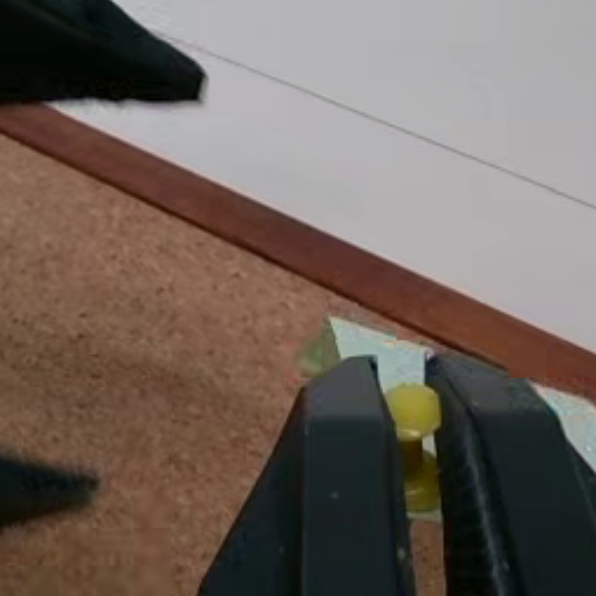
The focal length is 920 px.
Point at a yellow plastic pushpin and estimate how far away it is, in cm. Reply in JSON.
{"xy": [411, 402], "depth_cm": 9.4}
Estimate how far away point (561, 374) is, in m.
0.216
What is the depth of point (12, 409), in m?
0.193
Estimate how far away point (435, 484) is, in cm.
8.9
